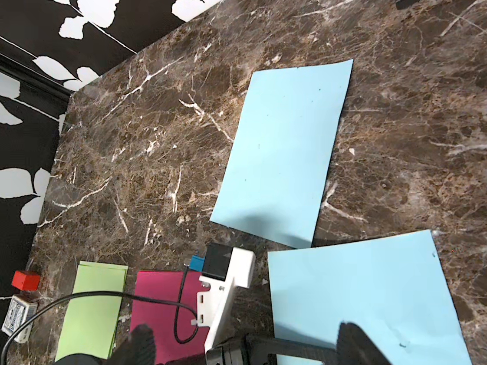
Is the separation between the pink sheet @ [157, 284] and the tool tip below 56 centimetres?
yes
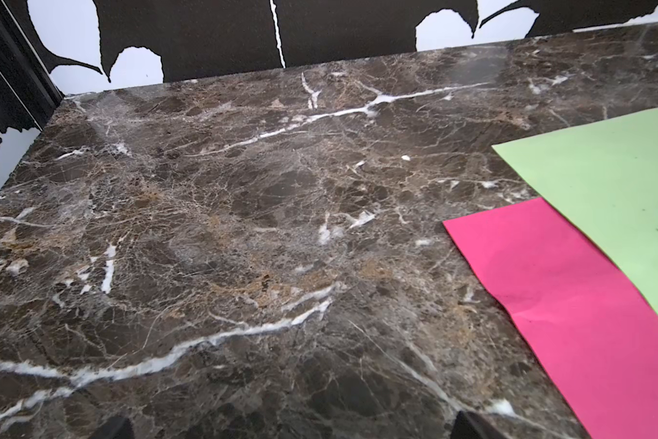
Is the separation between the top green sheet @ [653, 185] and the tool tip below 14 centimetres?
no
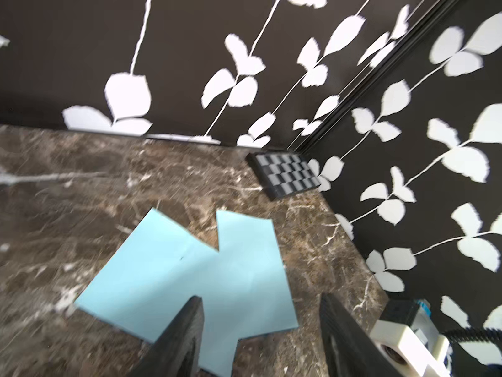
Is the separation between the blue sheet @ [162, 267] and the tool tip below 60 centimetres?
yes
